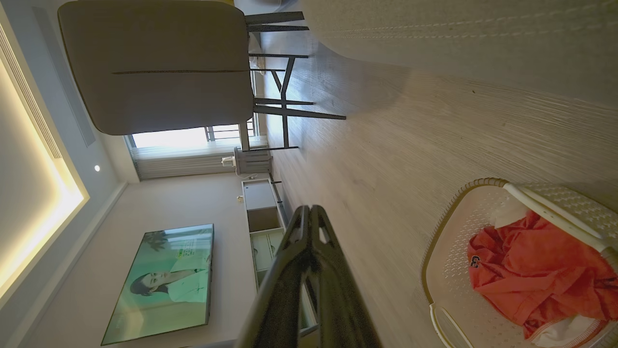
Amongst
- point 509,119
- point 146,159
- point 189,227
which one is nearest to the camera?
point 509,119

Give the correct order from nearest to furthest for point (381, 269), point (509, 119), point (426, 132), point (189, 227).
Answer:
point (509, 119), point (426, 132), point (381, 269), point (189, 227)

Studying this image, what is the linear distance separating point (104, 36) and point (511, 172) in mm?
1065

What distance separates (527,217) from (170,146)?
4170 millimetres

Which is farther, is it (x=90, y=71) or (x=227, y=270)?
(x=227, y=270)

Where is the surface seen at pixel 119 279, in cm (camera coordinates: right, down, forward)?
(-178.9, 102.4, 218.2)

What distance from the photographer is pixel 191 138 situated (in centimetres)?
367.5

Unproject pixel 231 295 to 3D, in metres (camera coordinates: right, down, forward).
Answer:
(-0.683, 1.099, 2.081)

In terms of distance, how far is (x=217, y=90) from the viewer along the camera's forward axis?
2.800 feet

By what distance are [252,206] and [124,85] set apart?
1.875m

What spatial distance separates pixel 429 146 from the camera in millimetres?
607

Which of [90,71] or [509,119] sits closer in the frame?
[509,119]

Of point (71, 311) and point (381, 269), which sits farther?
point (71, 311)

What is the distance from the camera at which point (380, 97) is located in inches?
31.14

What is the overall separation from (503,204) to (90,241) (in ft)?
11.810

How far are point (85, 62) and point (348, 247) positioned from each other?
1.254 m

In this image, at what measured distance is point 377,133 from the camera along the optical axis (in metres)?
0.840

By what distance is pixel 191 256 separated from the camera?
2.372m

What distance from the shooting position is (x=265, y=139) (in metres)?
3.884

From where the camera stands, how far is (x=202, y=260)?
2321 mm

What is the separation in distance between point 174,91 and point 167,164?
3.285 metres

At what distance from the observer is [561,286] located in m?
0.310

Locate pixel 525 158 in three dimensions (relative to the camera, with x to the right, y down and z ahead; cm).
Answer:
(37.4, -2.3, 39.7)
